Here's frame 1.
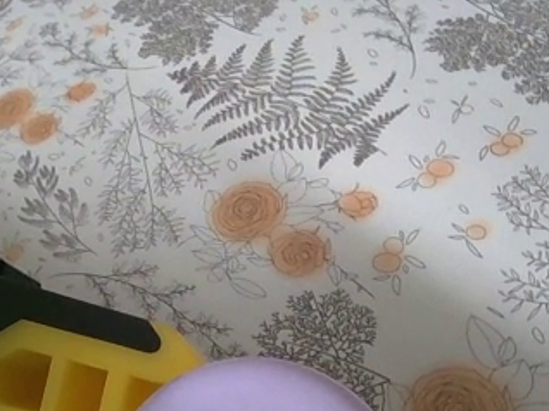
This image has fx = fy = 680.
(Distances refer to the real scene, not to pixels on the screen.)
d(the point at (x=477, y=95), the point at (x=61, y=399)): 12.4 inches
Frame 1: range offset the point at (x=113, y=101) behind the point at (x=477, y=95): 2.7 inches
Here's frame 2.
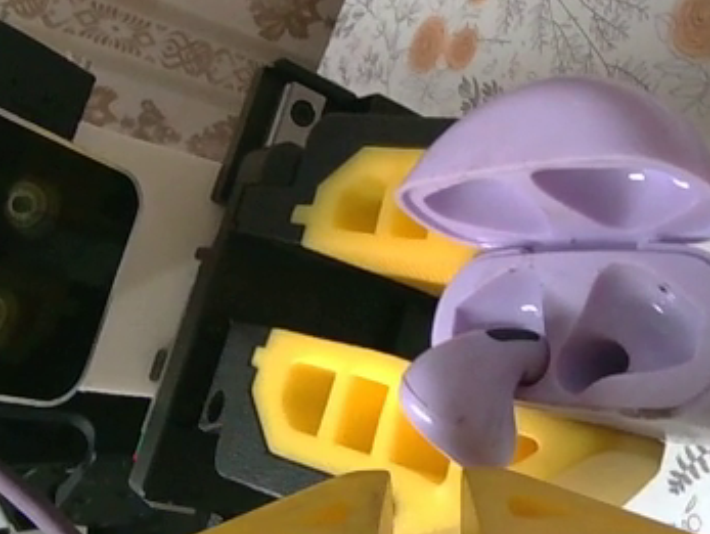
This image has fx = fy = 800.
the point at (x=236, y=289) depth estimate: 6.1 inches
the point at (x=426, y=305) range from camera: 6.7 inches
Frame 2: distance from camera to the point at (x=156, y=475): 6.0 inches
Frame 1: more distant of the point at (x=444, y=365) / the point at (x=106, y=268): The point at (x=106, y=268)
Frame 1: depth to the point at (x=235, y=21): 18.5 inches
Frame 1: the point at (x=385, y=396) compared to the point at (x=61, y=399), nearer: The point at (x=61, y=399)
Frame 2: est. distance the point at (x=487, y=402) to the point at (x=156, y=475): 3.2 inches
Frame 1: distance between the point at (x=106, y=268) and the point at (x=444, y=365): 7.0 inches
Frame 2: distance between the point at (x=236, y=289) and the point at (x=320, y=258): 0.7 inches
